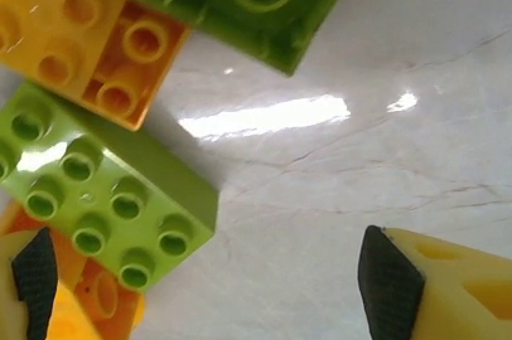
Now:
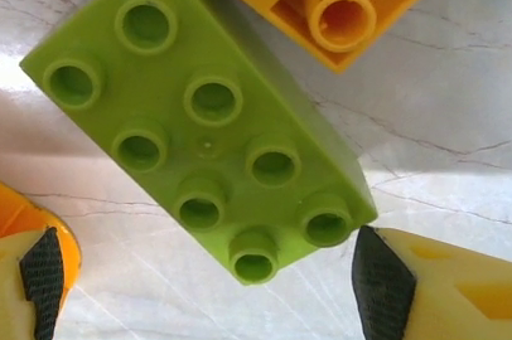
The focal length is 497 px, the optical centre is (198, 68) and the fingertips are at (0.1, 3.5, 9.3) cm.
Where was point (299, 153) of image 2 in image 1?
[139, 196]
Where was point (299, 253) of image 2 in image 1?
[169, 264]
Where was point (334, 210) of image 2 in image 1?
[173, 233]
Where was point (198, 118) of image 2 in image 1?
[70, 180]
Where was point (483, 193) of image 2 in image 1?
[313, 191]
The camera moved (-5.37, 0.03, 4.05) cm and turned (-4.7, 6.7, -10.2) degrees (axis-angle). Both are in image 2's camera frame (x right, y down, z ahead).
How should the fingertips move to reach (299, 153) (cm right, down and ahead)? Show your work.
Same point in image 1: (139, 196)
Lens distortion: small
With the camera's turn undone = (139, 196) rotated by (4.7, -6.7, 10.2) degrees = (62, 138)
Disparity in x = 62 − 299 = -237 px
Pixels from centre = 62 − 198 = -136 px
Depth = (focal length × move right − pixels from centre × move ahead) / disparity = (497 × (-5.37) − (-136) × 4.05) / (-237) = (-2668.89 − (-550.8)) / (-237) = -2118.09 / (-237) = 8.9 cm
Right of the camera = (x − centre x) × depth / focal length = (299 − 198) × 8.9 / 497 = 1.8 cm
Down from the camera = (y − centre y) × depth / focal length = (153 − 68) × 8.9 / 497 = 1.5 cm
Offset = (right, down, depth) − fingertips = (1.8, 1.5, 8.9) − (0.1, 3.5, 9.3) = (1.7, -2.0, -0.4) cm
Between the fingers? no
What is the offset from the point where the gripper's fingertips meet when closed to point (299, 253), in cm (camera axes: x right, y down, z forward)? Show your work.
Same point in image 1: (169, 264)
Lens distortion: small
With the camera's turn undone = (169, 264) rotated by (4.7, -6.7, 10.2) degrees = (81, 208)
Disparity in x = 81 − 299 = -218 px
Pixels from centre = 81 − 198 = -117 px
Depth = (focal length × move right − pixels from centre × move ahead) / disparity = (497 × (-5.37) − (-117) × 4.05) / (-218) = (-2668.89 − (-473.85)) / (-218) = -2195.04 / (-218) = 10.1 cm
Right of the camera = (x − centre x) × depth / focal length = (299 − 198) × 10.1 / 497 = 2.1 cm
Down from the camera = (y − centre y) × depth / focal length = (253 − 68) × 10.1 / 497 = 3.8 cm
Offset = (right, down, depth) − fingertips = (2.1, 3.8, 10.1) − (0.1, 3.5, 9.3) = (2.0, 0.3, 0.8) cm
Between the fingers? maybe
